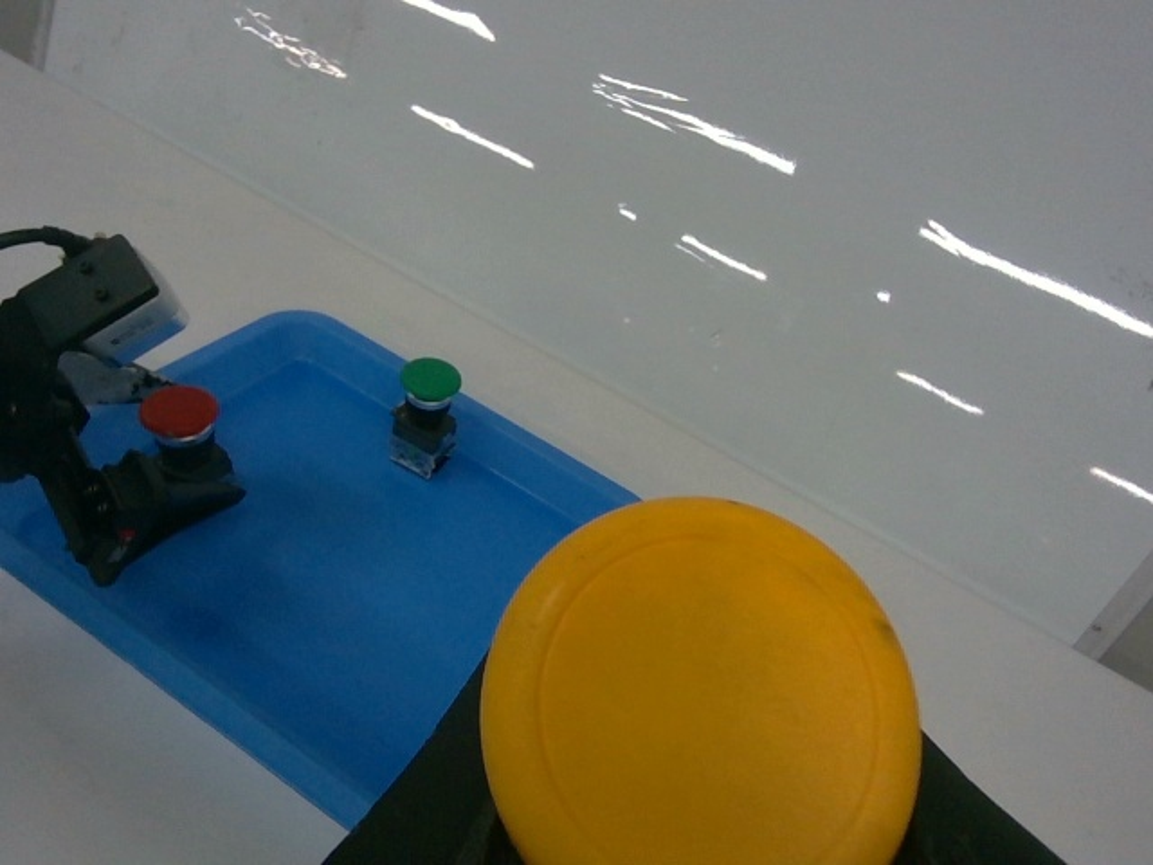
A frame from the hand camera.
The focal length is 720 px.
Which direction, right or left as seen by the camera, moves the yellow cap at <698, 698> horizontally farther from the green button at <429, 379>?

right

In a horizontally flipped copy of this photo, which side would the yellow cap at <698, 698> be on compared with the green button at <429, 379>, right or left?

left

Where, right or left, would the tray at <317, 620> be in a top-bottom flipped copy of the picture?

left

